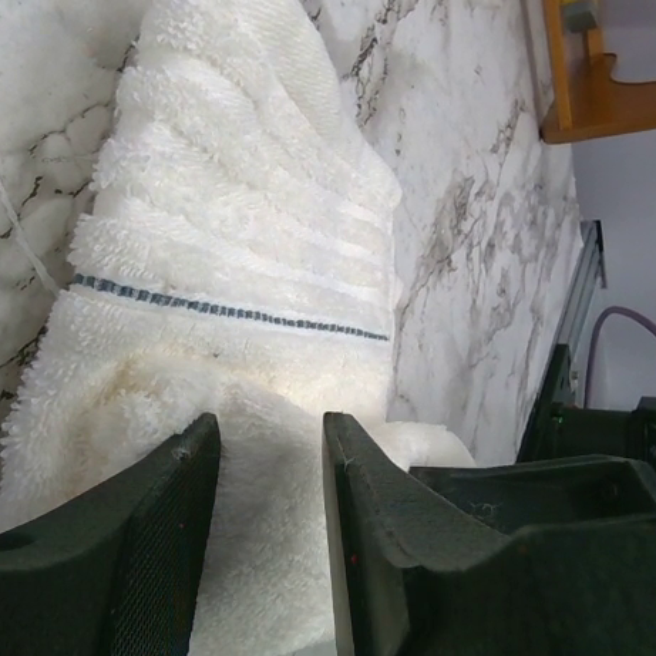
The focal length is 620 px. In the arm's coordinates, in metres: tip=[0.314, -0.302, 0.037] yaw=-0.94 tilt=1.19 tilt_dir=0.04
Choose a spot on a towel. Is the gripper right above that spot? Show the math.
Towel: at (225, 309)
Spot straight below the gripper: (247, 424)
Offset right in the picture ≈ 0.003 m
Offset up in the picture ≈ 0.029 m
Picture right, in the arm's axes = (cos(yaw), sin(yaw)) = (cos(-0.94), sin(-0.94)) = (0.590, -0.808)
Picture up, in the arm's axes = (-sin(yaw), cos(yaw)) = (0.808, 0.590)
Move = offset right * picture right + offset up * picture up = 0.003 * (0.590, -0.808) + 0.029 * (0.808, 0.590) = (0.025, 0.015) m
Goal = tip + move = (0.314, -0.302) + (0.025, 0.015) = (0.339, -0.287) m
Distance to move = sqrt(0.025^2 + 0.015^2) = 0.029 m
Lined up (within 0.02 m)? 0.029 >= 0.02, so no
